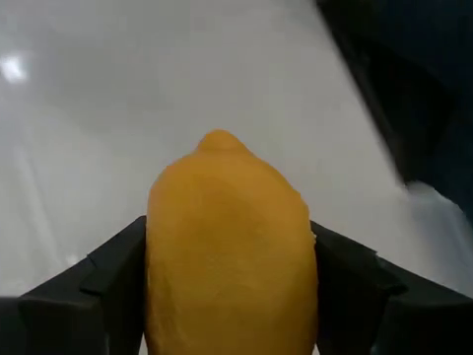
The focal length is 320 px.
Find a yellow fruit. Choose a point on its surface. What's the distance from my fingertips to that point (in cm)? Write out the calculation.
Where the fingertips would meet: pixel (222, 236), depth ≈ 11.0 cm
Yellow fruit: pixel (233, 270), depth ≈ 7.0 cm
Ahead = object depth - fingertip depth = 7.0 - 11.0 = -4.0 cm
Right of the fingertips ≈ -0.1 cm
Down from the fingertips ≈ 0.1 cm
Distance = √(ahead² + right² + down²) = √((-4.0)² + (-0.1)² + 0.1²) = 4.0 cm
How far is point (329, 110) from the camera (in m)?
0.255
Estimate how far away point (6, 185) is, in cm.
20.7
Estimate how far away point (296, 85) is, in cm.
25.4
